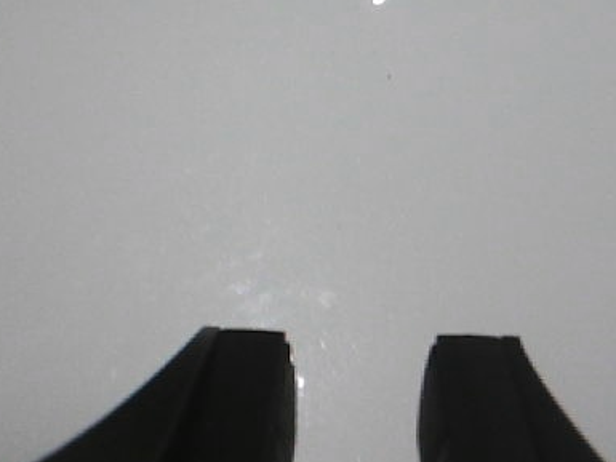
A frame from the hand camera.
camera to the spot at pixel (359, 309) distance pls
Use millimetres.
463 millimetres
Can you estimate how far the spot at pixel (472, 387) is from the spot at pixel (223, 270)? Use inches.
15.8 inches
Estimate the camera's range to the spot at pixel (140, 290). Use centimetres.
49.5 centimetres
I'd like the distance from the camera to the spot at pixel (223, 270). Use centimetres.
49.4 centimetres
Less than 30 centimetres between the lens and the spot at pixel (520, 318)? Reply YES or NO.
NO
